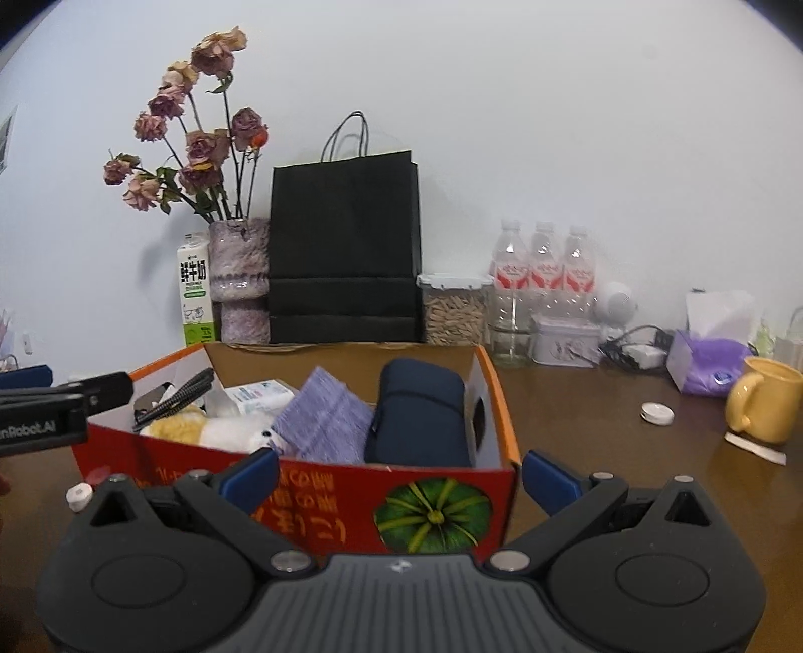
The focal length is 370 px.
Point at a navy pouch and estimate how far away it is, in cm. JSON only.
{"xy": [419, 417], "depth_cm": 25.5}
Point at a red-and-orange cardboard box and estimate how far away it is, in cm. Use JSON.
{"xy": [321, 493], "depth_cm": 17.6}
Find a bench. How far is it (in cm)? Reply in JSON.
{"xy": [603, 427], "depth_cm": 34.3}
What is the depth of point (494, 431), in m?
0.222
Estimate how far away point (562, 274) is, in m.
0.588
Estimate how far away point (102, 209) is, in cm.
74.2
